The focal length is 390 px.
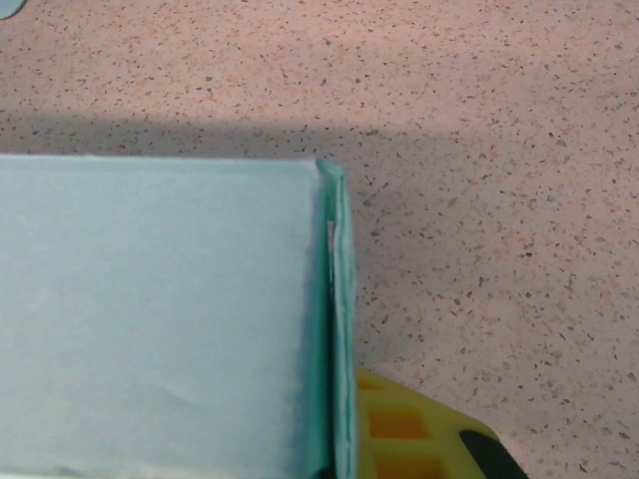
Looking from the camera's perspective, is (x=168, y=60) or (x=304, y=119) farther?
(x=168, y=60)

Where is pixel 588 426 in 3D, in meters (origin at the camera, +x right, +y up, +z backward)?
(0.111, -0.076, -0.160)

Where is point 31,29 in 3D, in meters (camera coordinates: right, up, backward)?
(-0.201, 0.149, -0.269)

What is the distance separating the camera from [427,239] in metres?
0.195

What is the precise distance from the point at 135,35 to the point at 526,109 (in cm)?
25.3

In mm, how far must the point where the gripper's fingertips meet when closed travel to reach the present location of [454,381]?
99

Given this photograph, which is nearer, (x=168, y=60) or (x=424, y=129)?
(x=424, y=129)

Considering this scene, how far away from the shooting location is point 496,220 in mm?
196

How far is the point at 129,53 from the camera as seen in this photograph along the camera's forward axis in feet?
0.835

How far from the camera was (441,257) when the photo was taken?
191 millimetres

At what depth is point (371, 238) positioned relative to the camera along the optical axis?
19.7 centimetres

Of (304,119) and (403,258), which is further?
(304,119)

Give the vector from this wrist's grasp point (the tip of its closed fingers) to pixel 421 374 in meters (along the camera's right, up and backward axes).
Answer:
(0.043, -0.023, -0.079)

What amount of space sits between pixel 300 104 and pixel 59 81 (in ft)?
0.523

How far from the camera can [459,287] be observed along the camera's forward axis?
0.606ft

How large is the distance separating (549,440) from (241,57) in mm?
261

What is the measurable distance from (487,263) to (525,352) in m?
0.043

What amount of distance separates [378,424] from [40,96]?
287mm

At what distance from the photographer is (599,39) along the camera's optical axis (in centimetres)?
23.3

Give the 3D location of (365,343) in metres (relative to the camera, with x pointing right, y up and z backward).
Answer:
(0.021, -0.046, -0.179)

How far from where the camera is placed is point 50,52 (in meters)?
0.260

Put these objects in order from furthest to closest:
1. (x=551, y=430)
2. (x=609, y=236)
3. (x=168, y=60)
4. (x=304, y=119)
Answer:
(x=168, y=60) → (x=304, y=119) → (x=609, y=236) → (x=551, y=430)

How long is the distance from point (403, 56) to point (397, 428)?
226 millimetres

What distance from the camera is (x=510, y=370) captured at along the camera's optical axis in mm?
170

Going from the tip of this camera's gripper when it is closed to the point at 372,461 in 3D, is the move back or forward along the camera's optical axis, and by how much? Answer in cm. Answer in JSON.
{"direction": "back", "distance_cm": 3.3}

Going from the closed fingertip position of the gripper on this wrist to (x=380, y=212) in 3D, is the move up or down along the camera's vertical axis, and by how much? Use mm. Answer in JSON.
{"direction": "up", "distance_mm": 51}

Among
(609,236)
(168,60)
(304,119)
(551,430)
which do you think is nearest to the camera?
(551,430)
